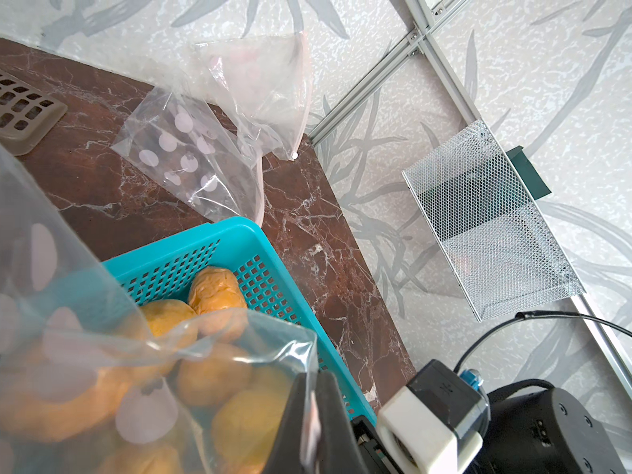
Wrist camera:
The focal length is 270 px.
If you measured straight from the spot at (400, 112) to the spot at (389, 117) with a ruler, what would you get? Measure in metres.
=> 0.032 metres
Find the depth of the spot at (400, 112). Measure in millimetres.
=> 710 millimetres
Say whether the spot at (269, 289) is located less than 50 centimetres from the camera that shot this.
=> yes
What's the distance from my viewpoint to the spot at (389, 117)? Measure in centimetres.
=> 72.8 centimetres
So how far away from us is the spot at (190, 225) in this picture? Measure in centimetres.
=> 39.3 centimetres
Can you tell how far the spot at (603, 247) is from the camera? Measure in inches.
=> 20.4 inches
